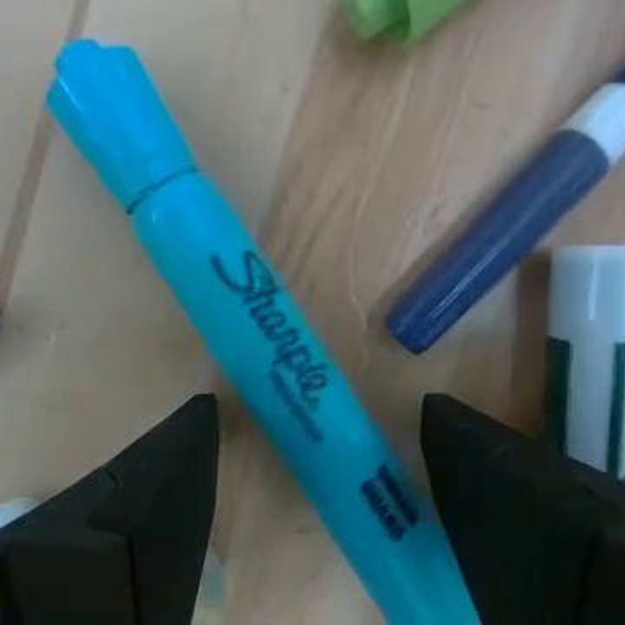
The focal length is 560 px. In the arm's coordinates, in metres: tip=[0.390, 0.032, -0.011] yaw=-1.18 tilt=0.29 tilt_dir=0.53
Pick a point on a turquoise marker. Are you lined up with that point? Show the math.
Turquoise marker: at (264, 375)
Spot straight below the gripper: (320, 409)
Offset right in the picture ≈ -0.010 m
Offset up in the picture ≈ 0.010 m
Picture right, in the arm's axes = (cos(yaw), sin(yaw)) = (cos(-1.18), sin(-1.18)) = (0.381, -0.925)
Picture up, in the arm's axes = (-sin(yaw), cos(yaw)) = (0.925, 0.381)
Move = offset right · picture right + offset up · picture up = -0.010 · (0.381, -0.925) + 0.010 · (0.925, 0.381) = (0.005, 0.013) m
Goal = tip + move = (0.390, 0.032) + (0.005, 0.013) = (0.395, 0.045) m
Length of the move = √(0.005² + 0.013²) = 0.014 m
Lined up (within 0.02 m)? 0.014 < 0.02, so yes
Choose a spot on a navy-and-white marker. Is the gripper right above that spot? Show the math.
Navy-and-white marker: at (561, 174)
Spot straight below the gripper: (320, 409)
Offset right in the picture ≈ 0.039 m
Offset up in the picture ≈ 0.042 m
Picture right, in the arm's axes = (cos(yaw), sin(yaw)) = (cos(-1.18), sin(-1.18)) = (0.381, -0.925)
Picture up, in the arm's axes = (-sin(yaw), cos(yaw)) = (0.925, 0.381)
Move = offset right · picture right + offset up · picture up = 0.039 · (0.381, -0.925) + 0.042 · (0.925, 0.381) = (0.054, -0.020) m
Goal = tip + move = (0.390, 0.032) + (0.054, -0.020) = (0.444, 0.012) m
Length of the move = √(0.054² + (-0.020)²) = 0.058 m
Lined up (within 0.02 m)? 0.058 ≥ 0.02, so no
